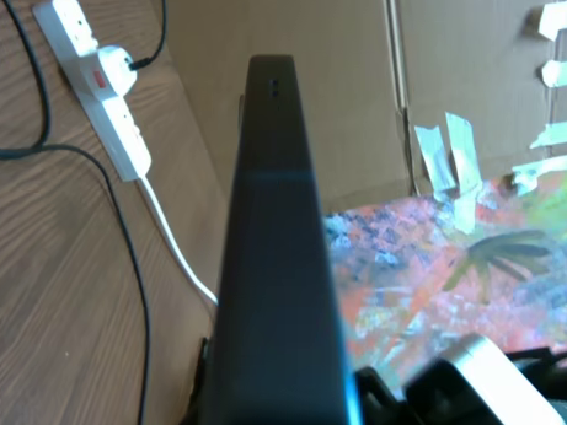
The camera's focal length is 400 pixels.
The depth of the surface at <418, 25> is 78.3 centimeters.
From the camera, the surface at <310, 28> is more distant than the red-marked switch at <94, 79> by 37.0 centimeters.
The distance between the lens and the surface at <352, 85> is 83.6 centimeters.
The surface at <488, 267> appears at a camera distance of 109.9 centimeters.
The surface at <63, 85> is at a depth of 41.4 centimeters.
